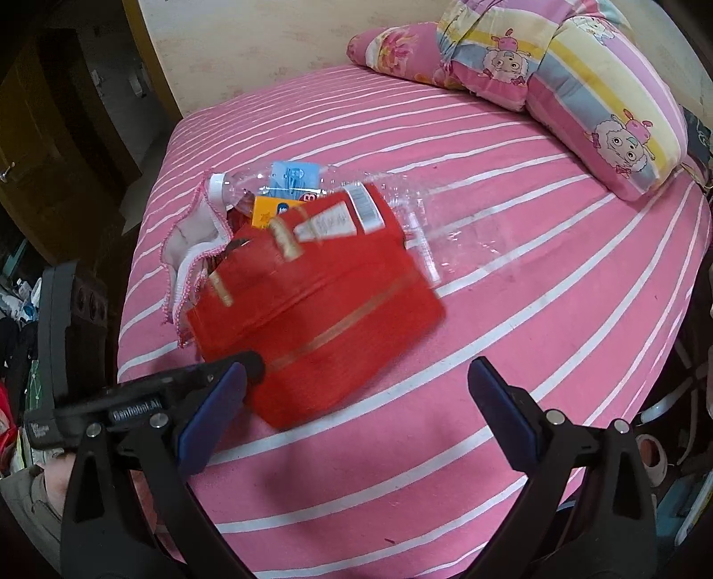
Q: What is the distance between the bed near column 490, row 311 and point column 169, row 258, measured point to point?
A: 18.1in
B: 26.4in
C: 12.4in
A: C
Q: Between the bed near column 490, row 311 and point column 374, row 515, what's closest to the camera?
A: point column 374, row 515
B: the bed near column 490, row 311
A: A
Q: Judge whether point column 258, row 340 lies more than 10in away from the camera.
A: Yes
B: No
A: B
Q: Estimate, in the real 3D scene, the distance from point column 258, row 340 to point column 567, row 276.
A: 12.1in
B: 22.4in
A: A
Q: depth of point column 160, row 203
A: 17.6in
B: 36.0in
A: A
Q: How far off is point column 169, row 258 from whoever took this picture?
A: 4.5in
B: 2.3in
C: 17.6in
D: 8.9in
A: D
